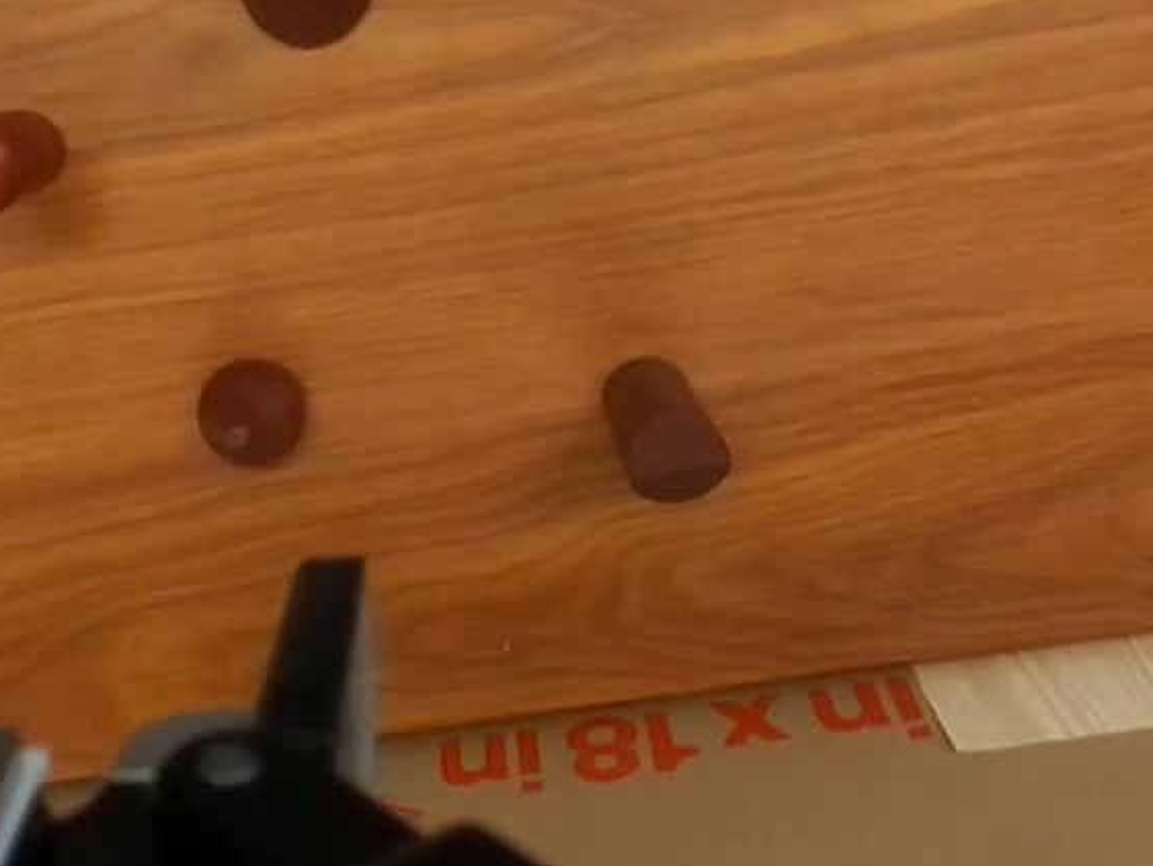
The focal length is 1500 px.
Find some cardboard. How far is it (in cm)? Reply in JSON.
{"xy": [959, 840], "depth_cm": 43.6}
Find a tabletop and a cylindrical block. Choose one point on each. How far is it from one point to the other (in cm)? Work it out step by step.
Tabletop: at (1065, 210), depth ≈ 45.9 cm
Cylindrical block: at (665, 431), depth ≈ 40.7 cm
Difference in the image plane ≈ 14.4 cm
Depth difference = 45.9 - 40.7 = 5.2 cm
Total distance = √(difference in the image plane² + depth difference²) = √(14.4² + 5.2²) = 15.3 cm
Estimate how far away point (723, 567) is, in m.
0.488
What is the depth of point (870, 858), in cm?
43.4
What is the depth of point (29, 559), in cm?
48.3
